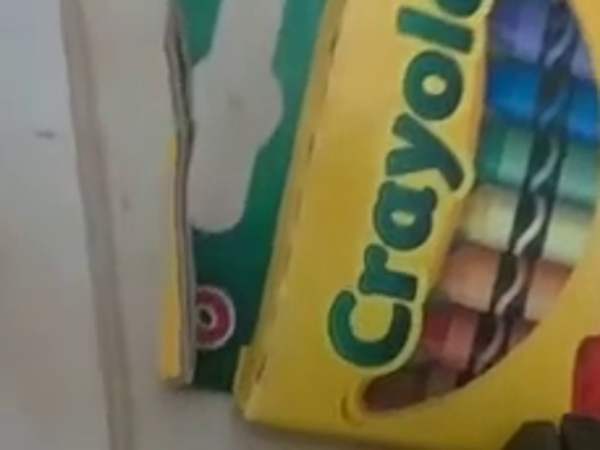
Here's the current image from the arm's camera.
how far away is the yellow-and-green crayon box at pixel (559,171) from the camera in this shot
Around 11.8 centimeters.
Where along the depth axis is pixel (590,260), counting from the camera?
11.9 centimeters or so.
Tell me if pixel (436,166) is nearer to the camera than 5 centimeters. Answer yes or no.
no
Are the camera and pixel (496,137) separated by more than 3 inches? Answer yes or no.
yes
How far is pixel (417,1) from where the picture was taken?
Roughly 11.6 centimeters.
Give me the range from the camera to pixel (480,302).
Looks like 11.8 centimeters.
